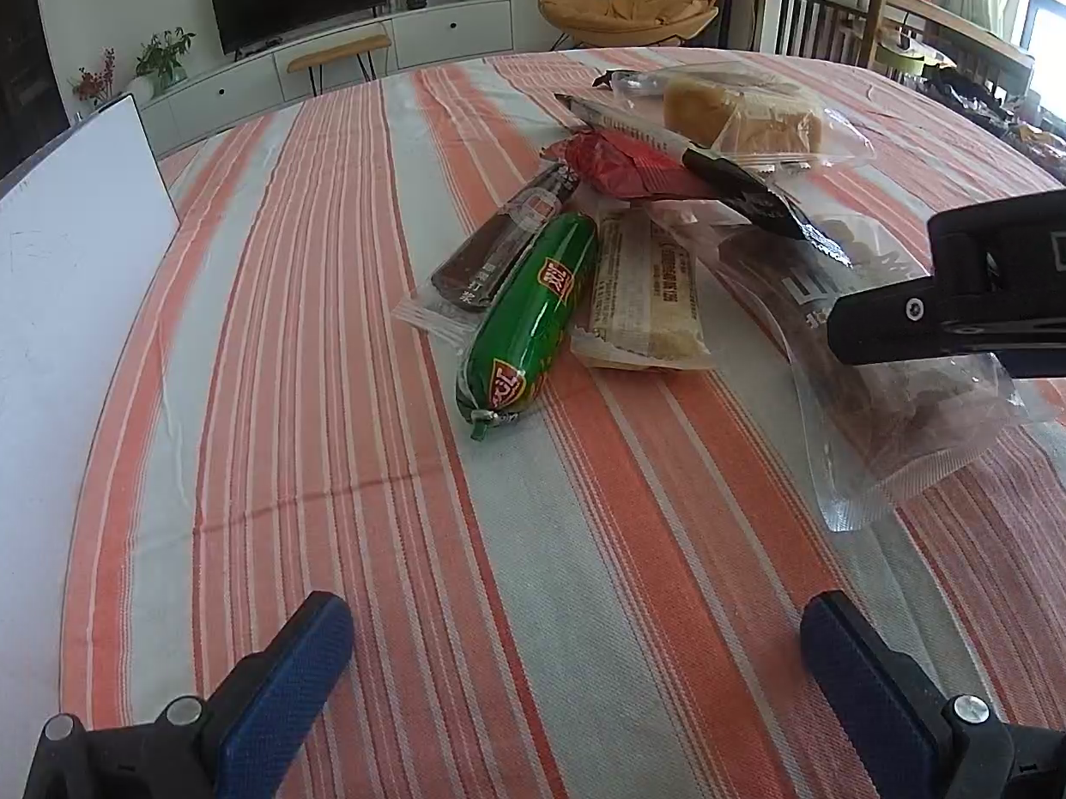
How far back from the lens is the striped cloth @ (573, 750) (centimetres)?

about 9.7 centimetres

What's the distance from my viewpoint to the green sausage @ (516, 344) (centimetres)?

about 13.9 centimetres

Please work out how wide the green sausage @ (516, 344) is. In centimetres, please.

about 2.2 centimetres

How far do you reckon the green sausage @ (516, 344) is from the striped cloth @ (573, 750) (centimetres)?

about 10.0 centimetres

